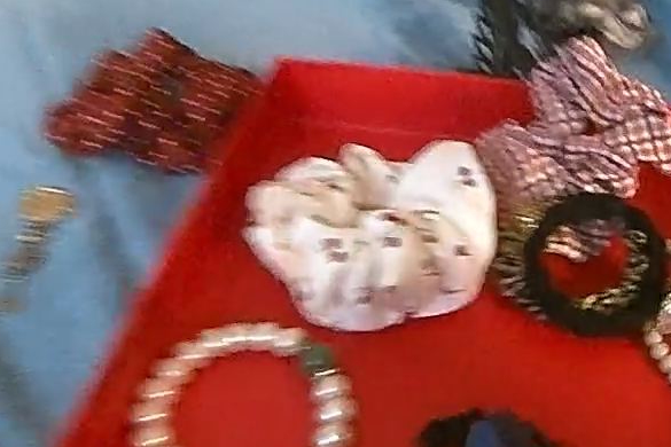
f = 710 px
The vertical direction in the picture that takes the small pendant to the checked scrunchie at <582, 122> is up.
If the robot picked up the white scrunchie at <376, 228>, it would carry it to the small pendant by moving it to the left in the frame.
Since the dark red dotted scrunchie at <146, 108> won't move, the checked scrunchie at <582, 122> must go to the left in the image to meet it.
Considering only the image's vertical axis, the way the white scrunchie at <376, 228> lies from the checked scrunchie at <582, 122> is down.
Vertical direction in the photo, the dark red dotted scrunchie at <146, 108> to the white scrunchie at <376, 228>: down.
